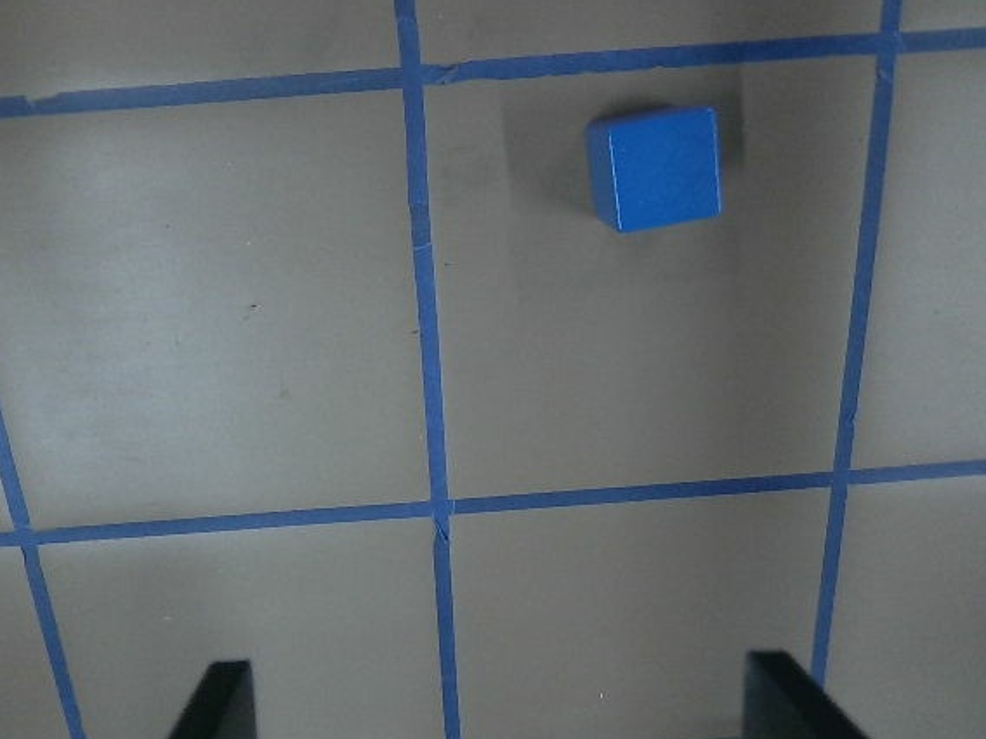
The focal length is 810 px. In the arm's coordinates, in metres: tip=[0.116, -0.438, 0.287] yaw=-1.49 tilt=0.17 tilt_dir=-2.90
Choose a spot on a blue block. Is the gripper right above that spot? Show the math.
Blue block: at (657, 158)
Going straight down, the gripper lands at: (444, 351)
Gap right in the image ≈ 0.095 m
Gap up in the image ≈ 0.099 m
Image right, in the arm's axes = (cos(yaw), sin(yaw)) = (cos(-1.49), sin(-1.49)) = (0.081, -0.997)
Image up, in the arm's axes = (-sin(yaw), cos(yaw)) = (0.997, 0.081)
Move = gap right · image right + gap up · image up = 0.095 · (0.081, -0.997) + 0.099 · (0.997, 0.081) = (0.106, -0.087) m
Target = tip + move = (0.116, -0.438) + (0.106, -0.087) = (0.222, -0.525) m
Distance to move = √(0.106² + (-0.087)²) = 0.137 m
Lined up (within 0.02 m)? 0.137 ≥ 0.02, so no
